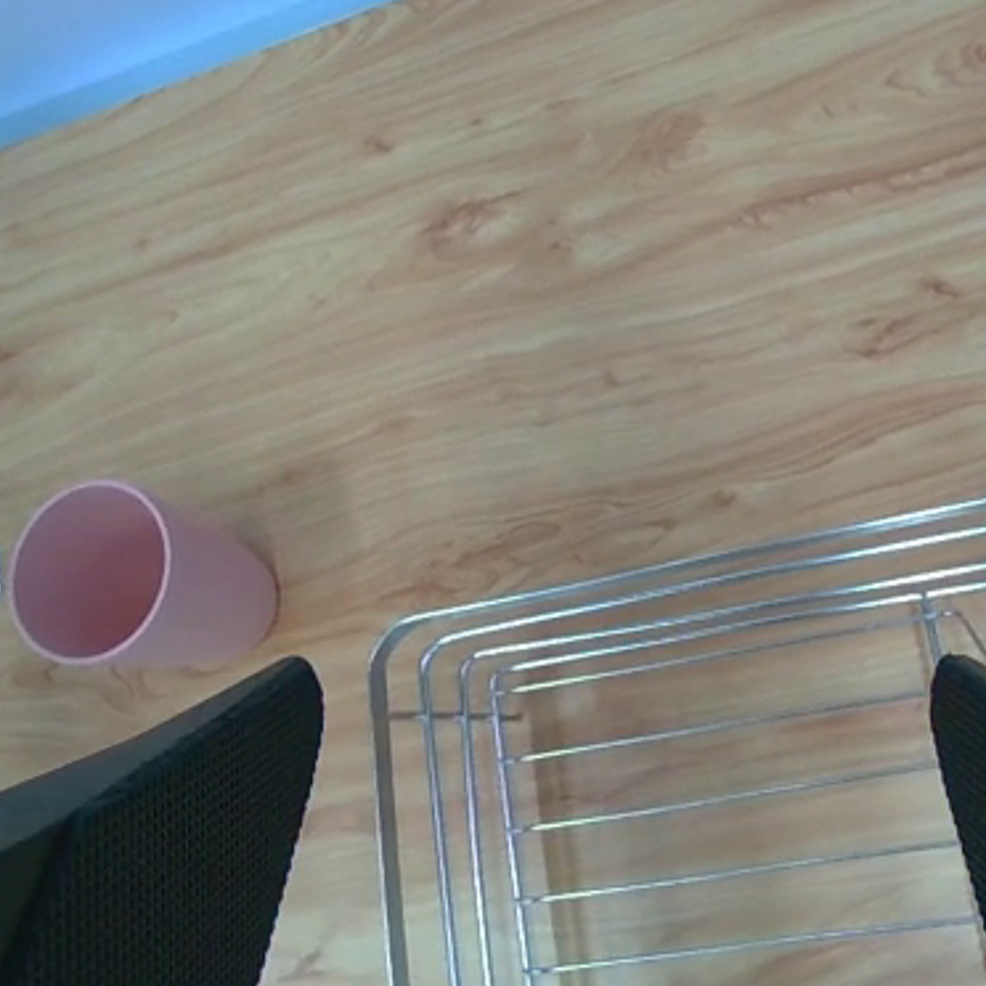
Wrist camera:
If the right side of the image is trimmed away right up to the gripper, is the pink cup removed?
Options: yes | no
Answer: no
If the dish rack near (687,952) were slid sideways to the nearer side edge of the photo, which edge would it reach, left or right?
Options: right | left
Answer: right
To centre the pink cup in the photo, should the pink cup be slid right or left, as seen from the camera?
Options: left | right
Answer: right
Suppose the dish rack near (687,952) and a cup placed at the exact middle of the image trade positions. Which way does the cup travel, left or right?
Options: left | right
Answer: right
